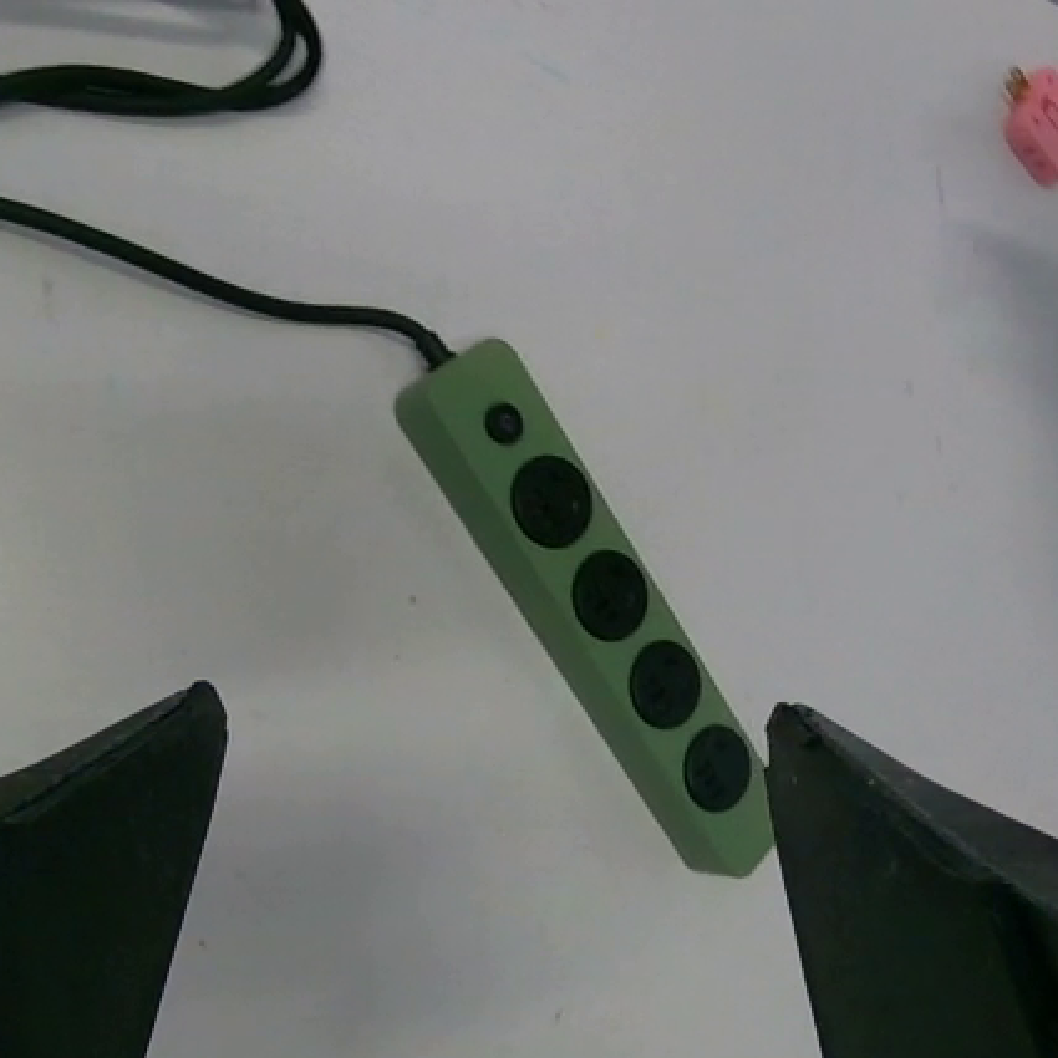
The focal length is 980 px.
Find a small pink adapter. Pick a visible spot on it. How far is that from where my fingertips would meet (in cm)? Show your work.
Where the fingertips would meet: pixel (492, 720), depth ≈ 14.9 cm
Small pink adapter: pixel (1046, 125), depth ≈ 62.5 cm
Ahead = object depth - fingertip depth = 62.5 - 14.9 = 47.6 cm
Right of the fingertips ≈ 34.0 cm
Down from the fingertips ≈ -32.8 cm
Total distance = √(ahead² + right² + down²) = √(47.6² + 34.0² + (-32.8)²) = 67.1 cm
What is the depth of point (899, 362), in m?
0.547
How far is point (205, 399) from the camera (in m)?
0.343
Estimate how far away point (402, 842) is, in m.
0.368
